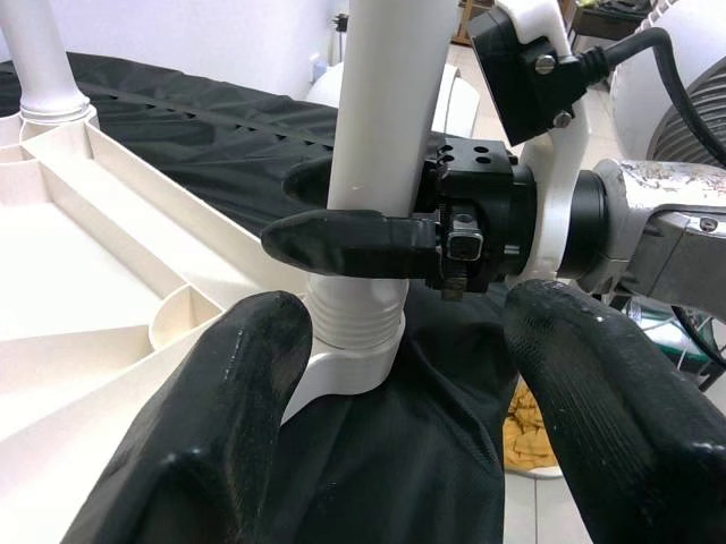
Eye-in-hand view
Operator: What is the Euclidean distance between the spot at <357, 334> and the spot at <68, 377>, in inches?
Robot: 4.9 inches
Operator: Along the viewing direction, how far away is the spot at <326, 309>, in inches?
Robot: 8.2 inches
Operator: What's the z-distance of the spot at <627, 366> from the camera, in inches?
Robot: 2.5 inches
Operator: distance from camera to the spot at <357, 334>, in inches?
Robot: 8.3 inches
Operator: Please report the distance between the lens and the spot at <437, 459>. I need it in inches.
Robot: 7.9 inches
